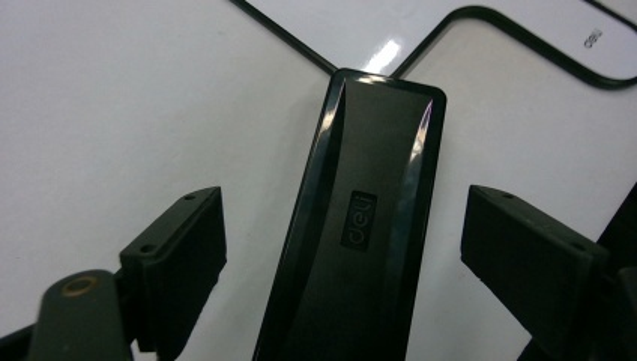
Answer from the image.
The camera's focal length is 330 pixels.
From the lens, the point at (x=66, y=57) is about 6.8 inches away.
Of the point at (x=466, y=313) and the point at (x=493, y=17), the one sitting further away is the point at (x=493, y=17).
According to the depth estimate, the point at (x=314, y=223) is 4.7 inches from the camera.
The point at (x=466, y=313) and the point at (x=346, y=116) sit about 3.8 inches from each other.
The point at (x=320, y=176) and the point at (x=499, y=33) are 5.3 inches apart.
